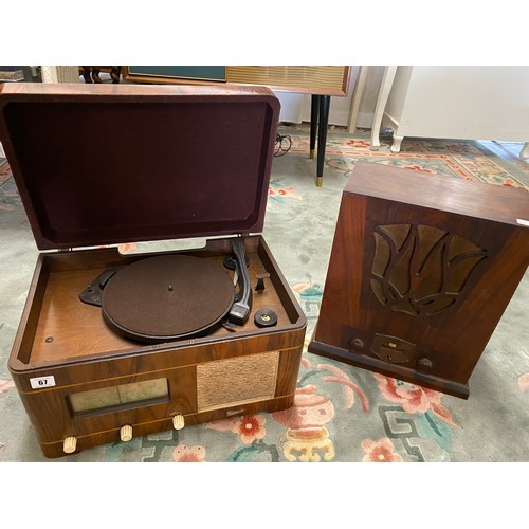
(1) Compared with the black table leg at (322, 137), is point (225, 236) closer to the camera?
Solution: Yes.
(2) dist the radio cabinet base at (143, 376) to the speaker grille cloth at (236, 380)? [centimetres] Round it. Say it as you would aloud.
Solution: Sixteen centimetres.
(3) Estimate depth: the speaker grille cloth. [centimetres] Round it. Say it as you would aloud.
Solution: Ninety-four centimetres.
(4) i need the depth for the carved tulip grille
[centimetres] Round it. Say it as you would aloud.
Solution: One hundred centimetres.
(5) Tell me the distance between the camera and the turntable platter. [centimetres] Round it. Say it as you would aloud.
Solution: Ninety-four centimetres.
